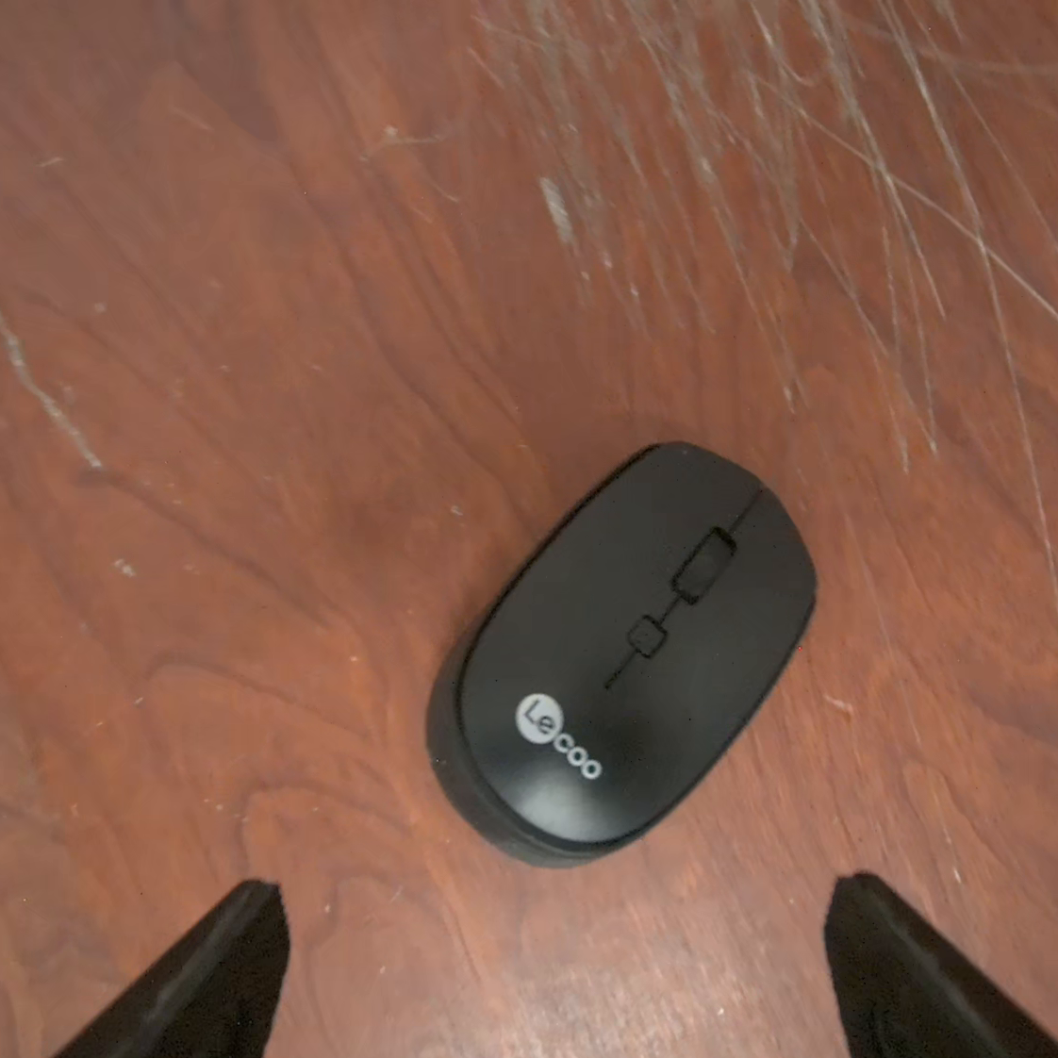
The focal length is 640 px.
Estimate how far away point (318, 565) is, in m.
0.166
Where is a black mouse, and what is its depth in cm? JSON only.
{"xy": [619, 662], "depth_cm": 13.7}
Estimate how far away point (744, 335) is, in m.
0.162
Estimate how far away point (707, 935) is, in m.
0.160
